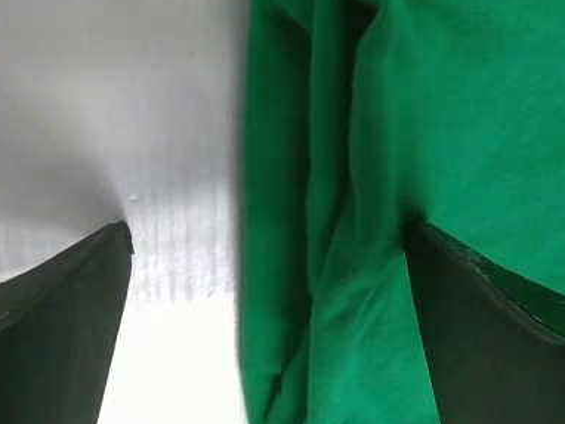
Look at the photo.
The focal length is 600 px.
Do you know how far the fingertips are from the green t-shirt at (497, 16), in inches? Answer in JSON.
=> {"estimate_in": 3.0}
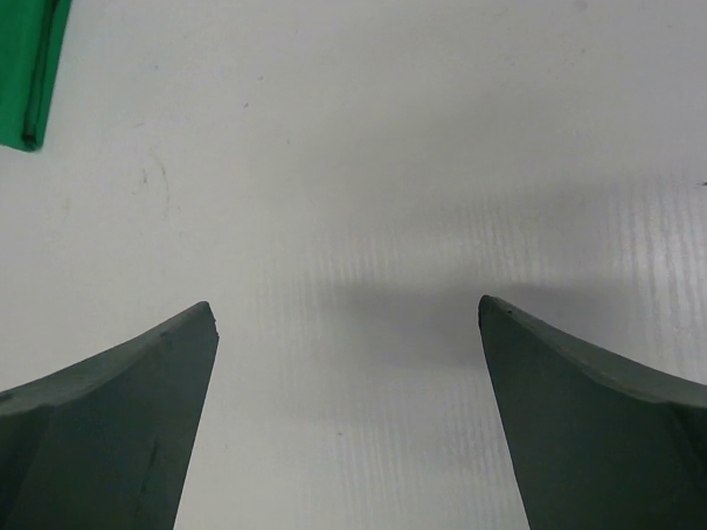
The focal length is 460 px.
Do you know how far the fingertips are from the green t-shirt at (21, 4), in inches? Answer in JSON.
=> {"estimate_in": 13.4}
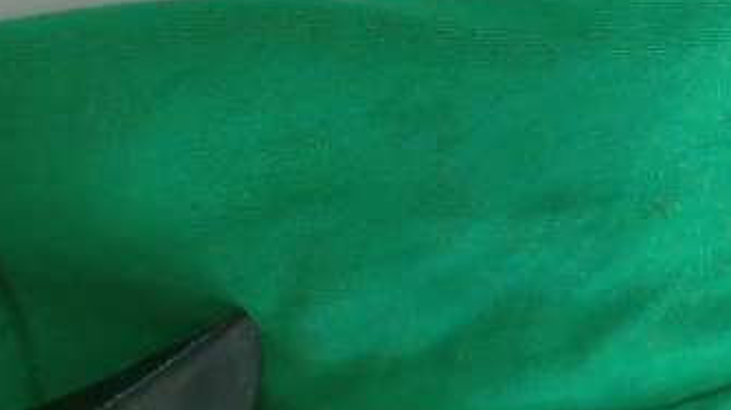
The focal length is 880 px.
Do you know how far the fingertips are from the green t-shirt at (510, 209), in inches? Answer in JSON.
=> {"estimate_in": 1.0}
